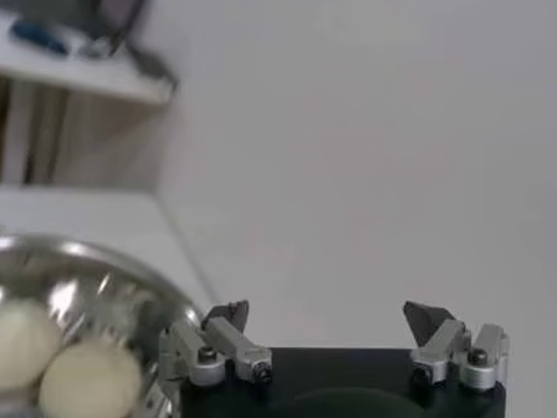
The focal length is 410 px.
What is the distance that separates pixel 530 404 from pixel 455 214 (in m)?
0.171

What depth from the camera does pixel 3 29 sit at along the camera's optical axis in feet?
2.451

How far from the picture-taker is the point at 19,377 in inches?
13.04

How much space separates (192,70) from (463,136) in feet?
1.857

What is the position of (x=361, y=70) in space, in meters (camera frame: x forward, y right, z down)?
(0.467, 0.097, -0.161)

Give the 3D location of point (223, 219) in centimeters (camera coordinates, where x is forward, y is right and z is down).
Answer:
(70.2, -9.2, 1.8)

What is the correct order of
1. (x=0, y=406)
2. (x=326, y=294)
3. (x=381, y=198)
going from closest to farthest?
(x=0, y=406), (x=381, y=198), (x=326, y=294)

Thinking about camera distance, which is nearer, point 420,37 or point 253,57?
point 420,37

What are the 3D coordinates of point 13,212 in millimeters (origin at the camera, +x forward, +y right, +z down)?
(663, -412, 5)

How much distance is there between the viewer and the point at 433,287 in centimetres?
39.5

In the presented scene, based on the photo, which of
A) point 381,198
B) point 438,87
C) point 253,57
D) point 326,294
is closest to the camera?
point 438,87

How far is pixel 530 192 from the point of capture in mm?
313

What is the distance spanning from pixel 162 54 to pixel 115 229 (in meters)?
0.390

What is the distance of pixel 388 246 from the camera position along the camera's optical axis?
0.442m

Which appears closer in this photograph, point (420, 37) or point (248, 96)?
point (420, 37)

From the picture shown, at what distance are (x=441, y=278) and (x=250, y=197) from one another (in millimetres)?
344

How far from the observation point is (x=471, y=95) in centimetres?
35.2

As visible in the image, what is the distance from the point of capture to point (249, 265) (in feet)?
2.127

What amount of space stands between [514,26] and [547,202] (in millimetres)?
146

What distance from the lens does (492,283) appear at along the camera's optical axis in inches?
13.46

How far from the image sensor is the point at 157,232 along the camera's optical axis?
762 millimetres

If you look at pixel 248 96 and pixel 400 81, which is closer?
pixel 400 81

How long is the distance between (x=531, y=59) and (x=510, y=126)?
0.053m
